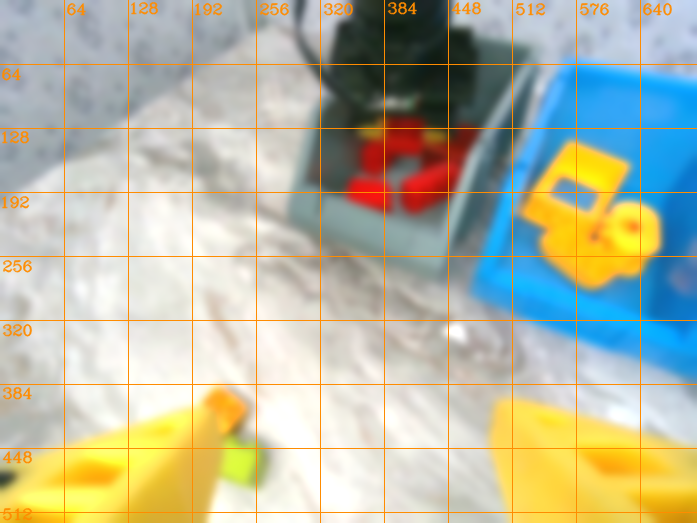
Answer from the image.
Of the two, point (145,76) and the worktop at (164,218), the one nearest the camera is the worktop at (164,218).
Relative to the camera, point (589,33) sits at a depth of 53.5 cm.
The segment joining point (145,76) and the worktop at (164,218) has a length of 32.5 cm.
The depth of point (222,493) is 29.1 cm.
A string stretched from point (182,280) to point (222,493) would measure 19.7 cm.
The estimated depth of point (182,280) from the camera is 40.7 cm.
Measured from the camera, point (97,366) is 35.6 cm away.
